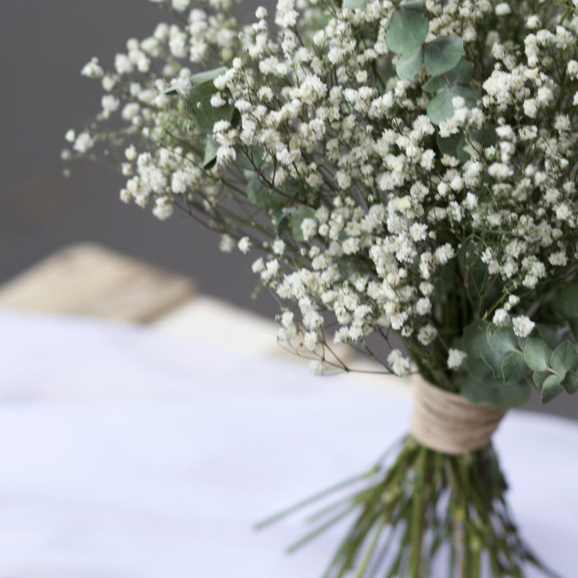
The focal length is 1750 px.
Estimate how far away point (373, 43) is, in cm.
73.7
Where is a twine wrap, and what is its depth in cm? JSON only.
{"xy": [450, 420], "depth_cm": 82.4}
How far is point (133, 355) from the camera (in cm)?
106.3
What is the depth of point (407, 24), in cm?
69.7
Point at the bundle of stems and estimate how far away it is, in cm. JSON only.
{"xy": [418, 538], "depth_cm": 84.1}
